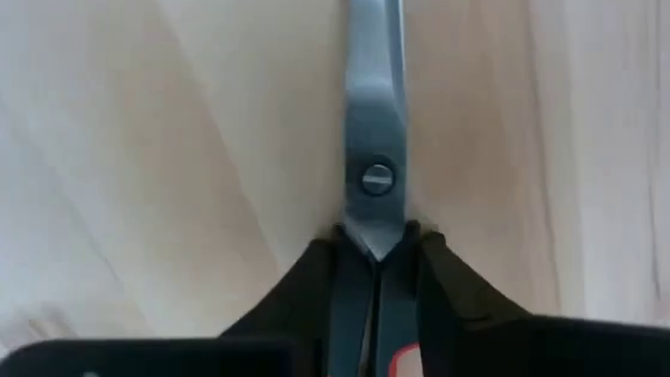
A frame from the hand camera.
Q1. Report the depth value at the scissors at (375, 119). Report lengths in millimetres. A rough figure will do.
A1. 86

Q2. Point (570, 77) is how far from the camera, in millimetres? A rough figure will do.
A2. 90

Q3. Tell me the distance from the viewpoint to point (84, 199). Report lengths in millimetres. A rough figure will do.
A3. 85

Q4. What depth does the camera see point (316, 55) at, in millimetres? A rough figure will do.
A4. 79

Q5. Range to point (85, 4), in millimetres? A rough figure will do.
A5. 70

